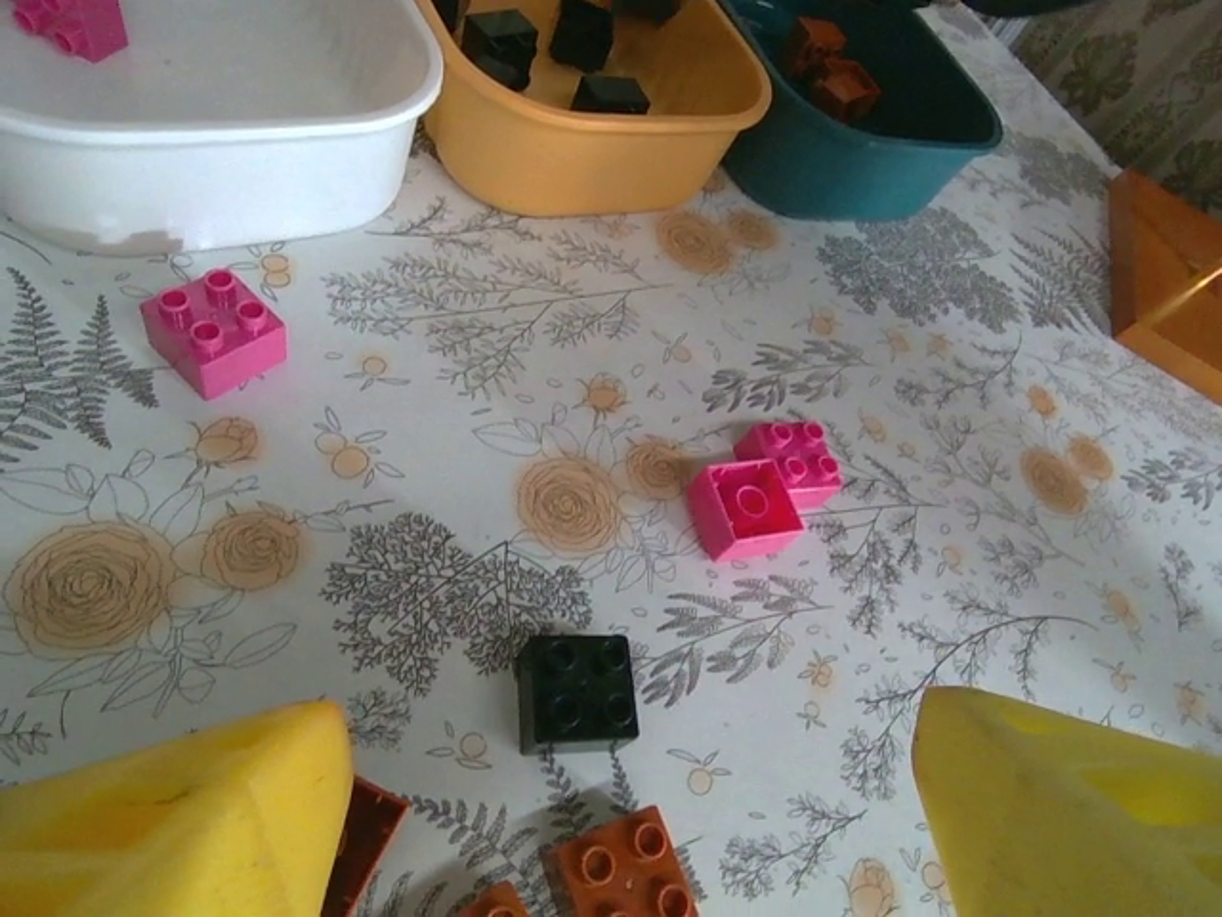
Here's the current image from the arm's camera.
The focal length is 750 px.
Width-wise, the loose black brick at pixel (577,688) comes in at 0.035m.
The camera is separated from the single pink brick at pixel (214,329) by 0.237m.
